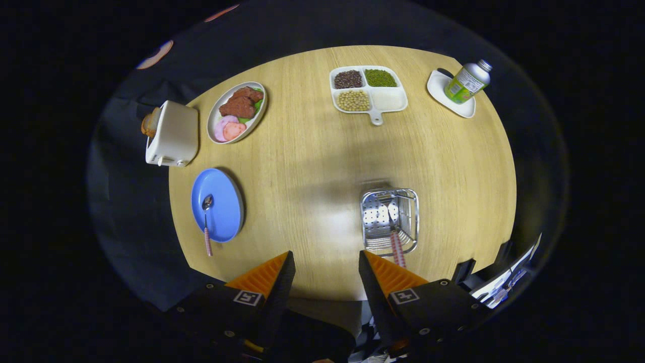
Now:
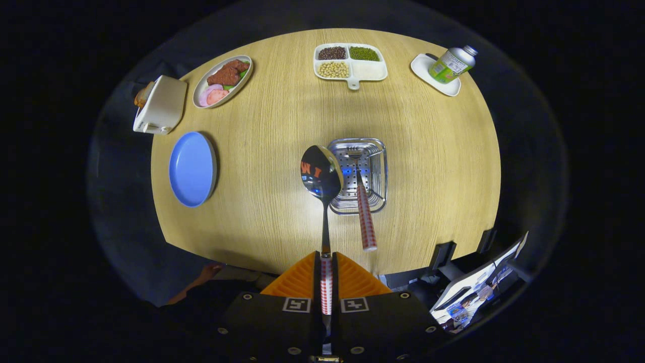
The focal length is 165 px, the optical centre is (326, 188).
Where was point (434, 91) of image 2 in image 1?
[452, 114]
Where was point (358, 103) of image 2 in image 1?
[381, 137]
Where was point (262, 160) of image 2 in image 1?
[291, 200]
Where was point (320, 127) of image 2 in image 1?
[346, 167]
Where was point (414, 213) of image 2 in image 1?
[439, 240]
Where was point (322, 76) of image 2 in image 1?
[342, 109]
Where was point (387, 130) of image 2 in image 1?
[412, 166]
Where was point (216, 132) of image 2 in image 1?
[238, 170]
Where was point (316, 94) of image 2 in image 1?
[339, 130]
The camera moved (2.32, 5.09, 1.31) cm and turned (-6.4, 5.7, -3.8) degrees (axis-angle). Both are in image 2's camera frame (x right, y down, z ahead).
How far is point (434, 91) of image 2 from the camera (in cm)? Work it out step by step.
Match in image 1: (452, 114)
Lens distortion: too large to triangulate
Depth by eye ≈ 24.0 cm
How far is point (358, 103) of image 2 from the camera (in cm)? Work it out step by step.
Match in image 1: (381, 137)
Lens distortion: too large to triangulate
Depth by eye ≈ 26.9 cm
